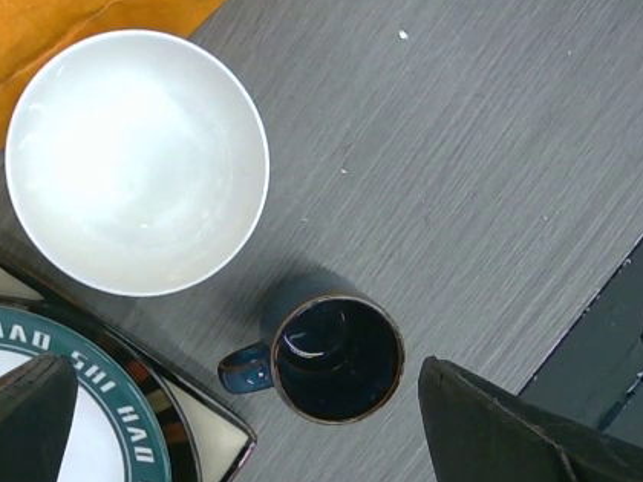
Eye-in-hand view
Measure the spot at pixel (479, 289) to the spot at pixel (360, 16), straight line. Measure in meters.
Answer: 0.171 m.
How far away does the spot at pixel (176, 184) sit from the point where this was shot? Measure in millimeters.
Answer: 318 mm.
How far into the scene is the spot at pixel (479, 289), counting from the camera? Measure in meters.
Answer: 0.371 m.
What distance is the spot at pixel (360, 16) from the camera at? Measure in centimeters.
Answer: 34.2 cm.
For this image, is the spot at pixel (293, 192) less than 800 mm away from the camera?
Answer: Yep.
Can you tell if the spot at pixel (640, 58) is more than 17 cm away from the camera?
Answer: Yep.
